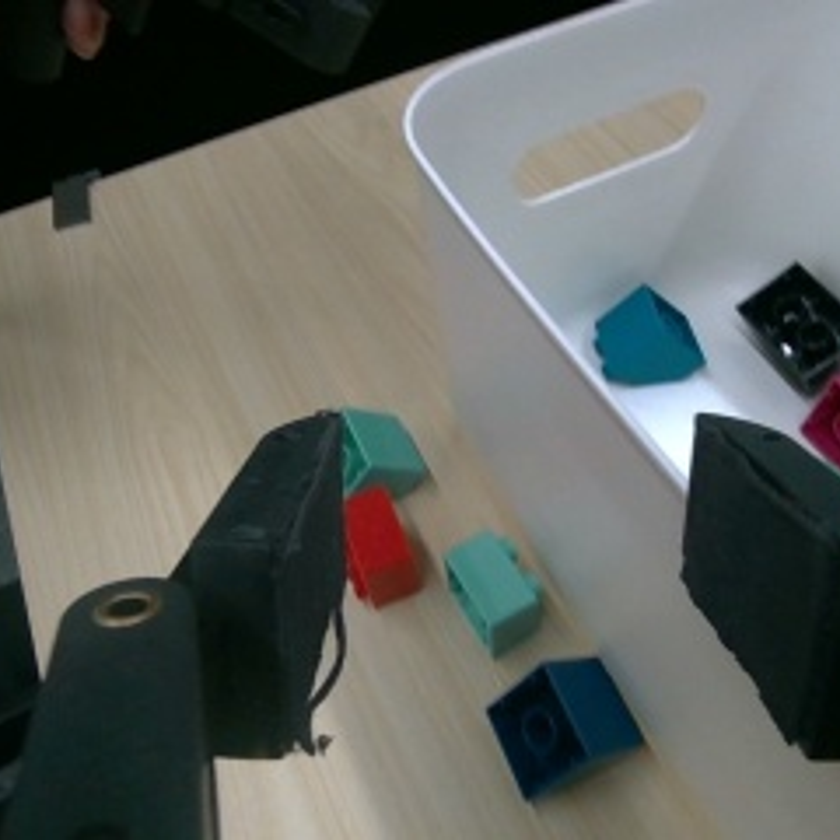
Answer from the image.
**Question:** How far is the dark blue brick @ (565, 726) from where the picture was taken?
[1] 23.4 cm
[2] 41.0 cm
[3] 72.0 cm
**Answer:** 1

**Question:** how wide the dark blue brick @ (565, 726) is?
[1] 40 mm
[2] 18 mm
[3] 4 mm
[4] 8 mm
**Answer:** 1

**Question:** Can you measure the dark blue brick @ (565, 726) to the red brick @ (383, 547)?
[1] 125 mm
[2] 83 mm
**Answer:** 2

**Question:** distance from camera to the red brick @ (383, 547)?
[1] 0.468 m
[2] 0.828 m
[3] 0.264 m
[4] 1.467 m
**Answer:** 3

